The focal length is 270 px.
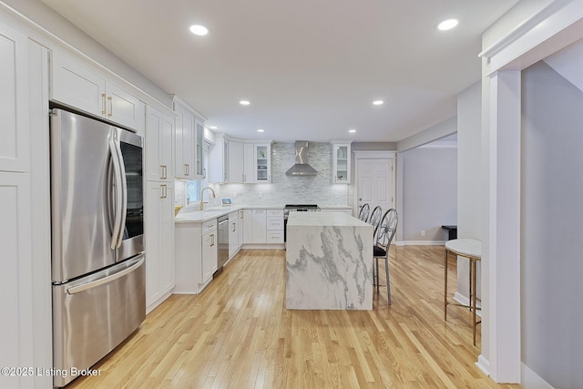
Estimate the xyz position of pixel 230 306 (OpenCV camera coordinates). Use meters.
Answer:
(-0.66, 1.21, 2.94)

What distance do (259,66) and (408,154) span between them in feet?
16.4

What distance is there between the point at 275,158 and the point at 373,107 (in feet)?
10.0

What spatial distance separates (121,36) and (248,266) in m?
3.51

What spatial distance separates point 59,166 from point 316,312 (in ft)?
8.11

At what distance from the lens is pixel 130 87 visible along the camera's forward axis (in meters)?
2.33

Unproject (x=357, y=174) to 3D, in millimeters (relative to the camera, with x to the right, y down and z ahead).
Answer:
(1565, -475, 6426)

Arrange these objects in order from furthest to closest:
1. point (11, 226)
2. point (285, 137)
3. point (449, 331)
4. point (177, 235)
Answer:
point (285, 137) → point (177, 235) → point (449, 331) → point (11, 226)

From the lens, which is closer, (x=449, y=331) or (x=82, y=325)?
(x=82, y=325)

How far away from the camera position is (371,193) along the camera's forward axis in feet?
21.0

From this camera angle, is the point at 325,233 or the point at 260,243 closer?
the point at 325,233

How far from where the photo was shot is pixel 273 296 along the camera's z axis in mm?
3225

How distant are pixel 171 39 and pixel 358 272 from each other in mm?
2698

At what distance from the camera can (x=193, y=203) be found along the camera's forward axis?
4547 millimetres

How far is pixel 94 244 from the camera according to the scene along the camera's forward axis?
1836 millimetres

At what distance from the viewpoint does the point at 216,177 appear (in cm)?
545

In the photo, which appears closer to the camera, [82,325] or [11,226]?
[11,226]

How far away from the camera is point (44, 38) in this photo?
155 centimetres

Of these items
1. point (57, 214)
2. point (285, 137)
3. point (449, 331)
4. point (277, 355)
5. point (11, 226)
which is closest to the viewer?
point (11, 226)

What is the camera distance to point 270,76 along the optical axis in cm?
269

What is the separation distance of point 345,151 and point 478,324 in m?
4.35

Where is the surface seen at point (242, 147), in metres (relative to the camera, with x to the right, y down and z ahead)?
(-1.09, -1.06, 6.06)

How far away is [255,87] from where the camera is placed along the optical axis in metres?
3.01
